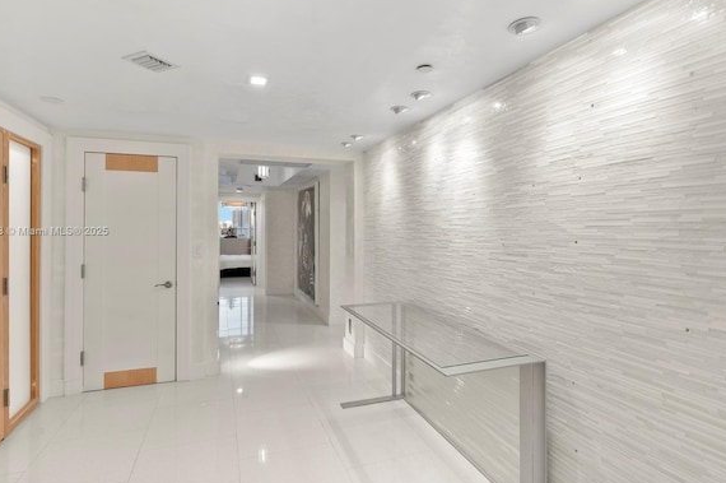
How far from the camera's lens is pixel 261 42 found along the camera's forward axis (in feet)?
6.12

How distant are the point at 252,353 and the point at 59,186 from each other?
2.79 m

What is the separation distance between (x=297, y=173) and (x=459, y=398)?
5.16m

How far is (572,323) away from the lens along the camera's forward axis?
6.41 ft

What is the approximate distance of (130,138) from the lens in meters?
3.74

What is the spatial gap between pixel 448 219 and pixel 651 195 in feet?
4.85

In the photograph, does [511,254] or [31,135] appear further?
[31,135]

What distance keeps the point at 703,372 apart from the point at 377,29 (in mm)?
1907

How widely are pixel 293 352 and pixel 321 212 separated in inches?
107

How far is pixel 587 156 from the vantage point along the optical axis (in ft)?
6.08

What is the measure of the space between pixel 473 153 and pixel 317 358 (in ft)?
10.4

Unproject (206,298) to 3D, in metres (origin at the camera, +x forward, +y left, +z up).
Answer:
(4.07, 1.67, -0.61)

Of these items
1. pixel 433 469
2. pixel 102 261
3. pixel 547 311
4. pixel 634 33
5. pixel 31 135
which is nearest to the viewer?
pixel 634 33

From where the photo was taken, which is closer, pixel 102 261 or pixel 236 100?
pixel 236 100

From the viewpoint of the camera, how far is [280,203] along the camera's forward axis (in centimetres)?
926

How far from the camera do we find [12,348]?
299cm

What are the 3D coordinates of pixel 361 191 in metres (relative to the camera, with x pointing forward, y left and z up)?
(4.67, 0.03, 0.61)

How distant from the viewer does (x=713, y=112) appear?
138 centimetres

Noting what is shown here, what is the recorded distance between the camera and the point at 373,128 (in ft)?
11.7

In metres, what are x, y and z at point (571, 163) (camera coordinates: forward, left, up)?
(1.94, -1.04, 0.39)

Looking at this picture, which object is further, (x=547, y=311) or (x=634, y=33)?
(x=547, y=311)

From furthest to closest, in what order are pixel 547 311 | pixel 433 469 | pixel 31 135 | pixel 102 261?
pixel 102 261
pixel 31 135
pixel 433 469
pixel 547 311

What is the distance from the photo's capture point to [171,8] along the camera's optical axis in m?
1.55
